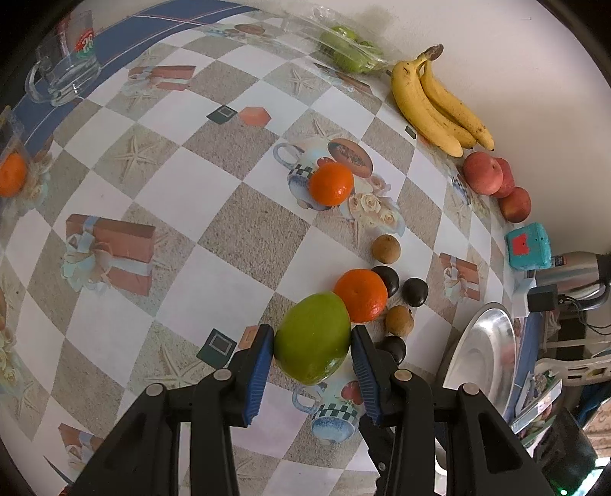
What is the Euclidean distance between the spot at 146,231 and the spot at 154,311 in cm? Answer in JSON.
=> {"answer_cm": 6}
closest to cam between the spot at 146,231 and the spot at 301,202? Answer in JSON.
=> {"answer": "spot at 146,231"}
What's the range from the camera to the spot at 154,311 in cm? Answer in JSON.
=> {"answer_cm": 13}
